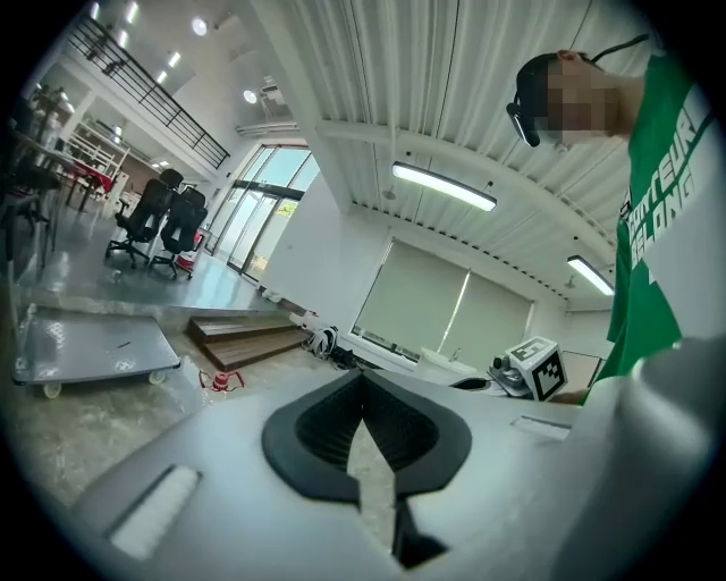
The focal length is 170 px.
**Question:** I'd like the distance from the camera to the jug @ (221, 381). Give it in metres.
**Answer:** 0.60 m

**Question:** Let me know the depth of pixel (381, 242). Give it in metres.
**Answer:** 3.41 m

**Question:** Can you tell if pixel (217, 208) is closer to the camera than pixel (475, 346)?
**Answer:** nope

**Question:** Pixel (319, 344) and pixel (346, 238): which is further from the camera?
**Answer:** pixel (346, 238)

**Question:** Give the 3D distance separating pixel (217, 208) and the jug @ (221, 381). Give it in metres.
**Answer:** 6.74 m

